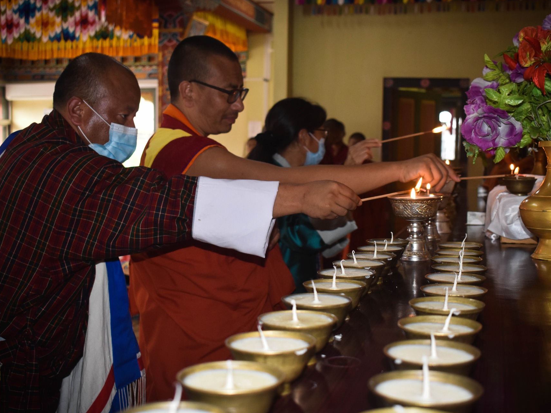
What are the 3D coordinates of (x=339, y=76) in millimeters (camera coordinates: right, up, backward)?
(697, 1427, -6343)

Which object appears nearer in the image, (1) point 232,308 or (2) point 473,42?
(1) point 232,308

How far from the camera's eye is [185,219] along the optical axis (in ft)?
3.73

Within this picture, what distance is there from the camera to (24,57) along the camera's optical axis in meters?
8.04

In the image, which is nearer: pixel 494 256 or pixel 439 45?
pixel 494 256

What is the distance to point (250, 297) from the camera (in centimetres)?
164

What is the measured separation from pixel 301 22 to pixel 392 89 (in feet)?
4.04

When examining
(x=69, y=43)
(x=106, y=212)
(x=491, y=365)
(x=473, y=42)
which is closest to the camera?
(x=491, y=365)

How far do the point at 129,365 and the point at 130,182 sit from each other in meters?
0.74

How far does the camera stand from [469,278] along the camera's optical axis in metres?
1.31

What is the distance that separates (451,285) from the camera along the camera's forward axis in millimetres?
1214

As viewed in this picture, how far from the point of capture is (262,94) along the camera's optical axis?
32.1 feet

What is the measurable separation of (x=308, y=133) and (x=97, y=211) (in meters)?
2.00

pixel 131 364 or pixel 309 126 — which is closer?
pixel 131 364

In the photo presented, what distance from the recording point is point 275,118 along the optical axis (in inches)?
117

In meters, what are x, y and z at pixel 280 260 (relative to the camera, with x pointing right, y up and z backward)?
(0.02, -0.18, -1.88)

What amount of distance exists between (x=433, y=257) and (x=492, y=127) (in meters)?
0.47

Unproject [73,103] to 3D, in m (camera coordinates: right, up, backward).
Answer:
(-0.54, 0.28, -1.56)

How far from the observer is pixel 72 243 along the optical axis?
1.20m

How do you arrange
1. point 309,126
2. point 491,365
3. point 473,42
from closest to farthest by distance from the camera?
point 491,365 < point 309,126 < point 473,42

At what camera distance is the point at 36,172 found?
4.09ft

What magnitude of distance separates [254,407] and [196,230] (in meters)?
0.54

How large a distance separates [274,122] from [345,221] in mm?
667
